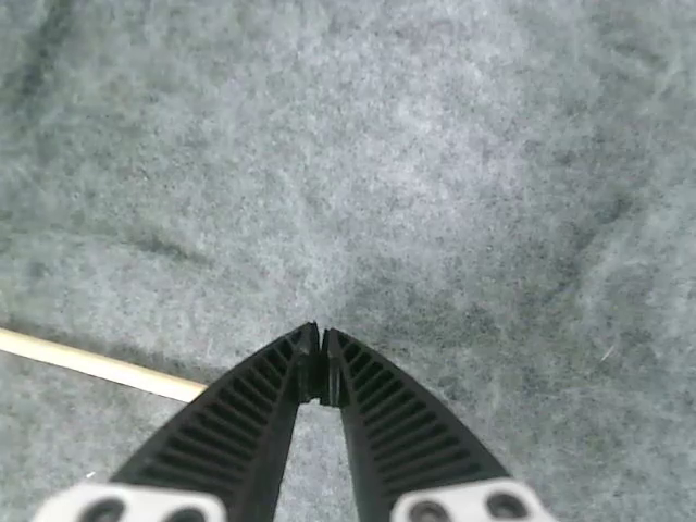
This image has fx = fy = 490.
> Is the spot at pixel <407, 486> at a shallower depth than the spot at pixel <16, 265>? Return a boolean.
True
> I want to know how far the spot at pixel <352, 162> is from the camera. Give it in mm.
142 millimetres
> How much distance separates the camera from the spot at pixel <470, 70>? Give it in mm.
142 millimetres
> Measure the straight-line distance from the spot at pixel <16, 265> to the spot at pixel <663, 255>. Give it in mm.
184 millimetres
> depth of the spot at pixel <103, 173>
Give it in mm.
141 millimetres
